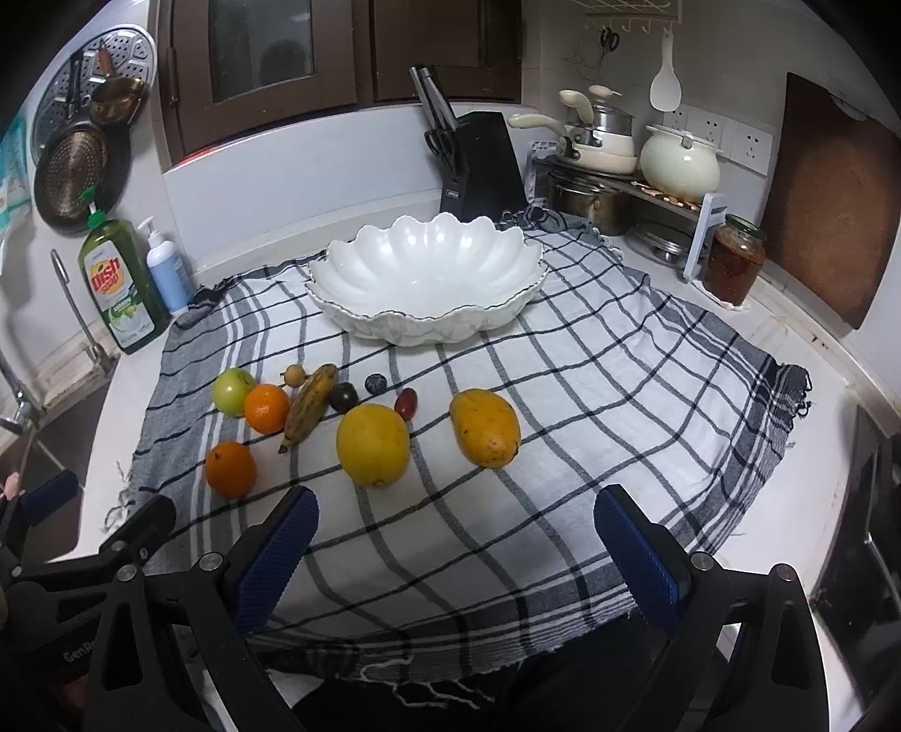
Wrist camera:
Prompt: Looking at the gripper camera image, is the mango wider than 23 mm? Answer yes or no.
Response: Yes.

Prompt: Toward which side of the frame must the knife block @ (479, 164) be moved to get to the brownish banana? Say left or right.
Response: Left.

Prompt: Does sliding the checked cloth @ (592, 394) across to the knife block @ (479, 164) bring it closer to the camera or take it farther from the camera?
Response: Farther.

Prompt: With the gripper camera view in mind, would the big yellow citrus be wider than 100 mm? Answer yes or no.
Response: No.

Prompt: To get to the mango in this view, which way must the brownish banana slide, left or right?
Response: Right.

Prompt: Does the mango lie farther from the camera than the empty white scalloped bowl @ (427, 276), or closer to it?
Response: Closer.

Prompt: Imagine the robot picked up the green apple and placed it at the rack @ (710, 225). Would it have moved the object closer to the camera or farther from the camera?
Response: Farther.

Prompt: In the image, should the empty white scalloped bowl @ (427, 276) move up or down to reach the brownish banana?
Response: Down.

